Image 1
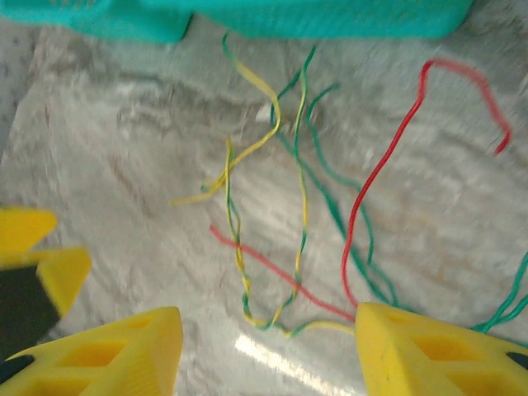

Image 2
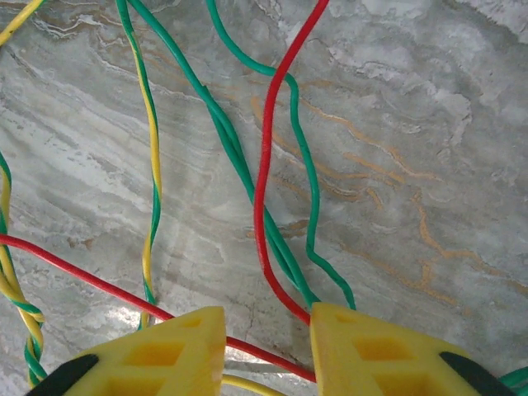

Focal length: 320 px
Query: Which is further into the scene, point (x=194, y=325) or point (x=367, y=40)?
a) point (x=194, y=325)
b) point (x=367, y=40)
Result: b
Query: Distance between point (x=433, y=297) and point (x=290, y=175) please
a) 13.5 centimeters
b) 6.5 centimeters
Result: b
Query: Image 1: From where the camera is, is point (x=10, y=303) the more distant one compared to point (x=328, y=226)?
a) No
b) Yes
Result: a
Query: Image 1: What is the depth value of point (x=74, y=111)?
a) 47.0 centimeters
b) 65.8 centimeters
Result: a
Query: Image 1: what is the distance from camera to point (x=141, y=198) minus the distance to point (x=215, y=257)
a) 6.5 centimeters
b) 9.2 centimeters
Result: a
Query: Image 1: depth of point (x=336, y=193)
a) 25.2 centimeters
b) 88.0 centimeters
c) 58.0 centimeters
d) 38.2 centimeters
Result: a
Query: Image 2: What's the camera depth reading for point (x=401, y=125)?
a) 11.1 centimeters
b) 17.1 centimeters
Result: a
